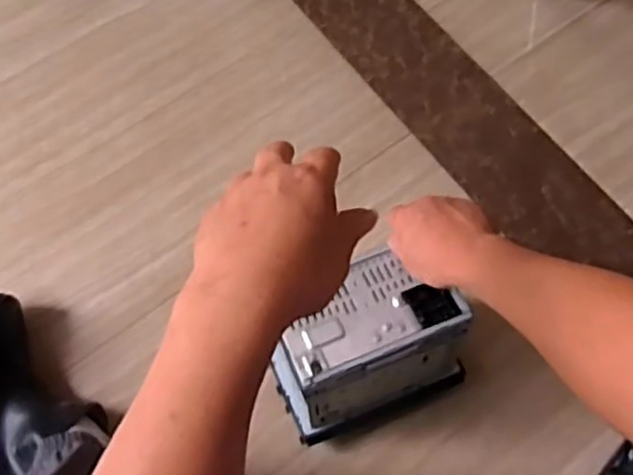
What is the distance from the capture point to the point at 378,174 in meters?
0.943

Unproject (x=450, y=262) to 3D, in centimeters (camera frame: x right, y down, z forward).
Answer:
(11.4, 1.8, 60.5)

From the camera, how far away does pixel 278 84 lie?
97.6 centimetres

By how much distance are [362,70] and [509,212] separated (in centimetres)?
29.6

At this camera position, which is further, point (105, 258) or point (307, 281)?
point (105, 258)

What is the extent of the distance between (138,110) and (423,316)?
1.747 feet

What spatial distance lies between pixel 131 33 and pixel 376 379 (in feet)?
2.083

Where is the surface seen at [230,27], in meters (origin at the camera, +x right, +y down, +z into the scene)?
(-0.137, -0.331, 1.013)

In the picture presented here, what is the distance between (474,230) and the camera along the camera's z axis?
612 millimetres

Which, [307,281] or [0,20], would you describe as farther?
[0,20]

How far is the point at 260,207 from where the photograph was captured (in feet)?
1.182

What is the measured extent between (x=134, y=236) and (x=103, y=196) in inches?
3.02

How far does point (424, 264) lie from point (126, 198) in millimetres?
468

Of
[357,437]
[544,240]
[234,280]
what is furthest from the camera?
[544,240]

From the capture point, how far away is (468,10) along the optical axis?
1.027 meters

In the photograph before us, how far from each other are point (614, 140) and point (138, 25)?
2.371ft

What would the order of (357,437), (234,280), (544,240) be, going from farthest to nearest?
(544,240) → (357,437) → (234,280)

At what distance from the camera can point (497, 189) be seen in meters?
0.958

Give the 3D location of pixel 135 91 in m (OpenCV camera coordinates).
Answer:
(-0.274, -0.222, 0.971)

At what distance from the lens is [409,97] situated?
994 millimetres

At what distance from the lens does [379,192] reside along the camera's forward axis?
934 mm

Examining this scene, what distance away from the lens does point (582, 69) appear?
3.410 feet
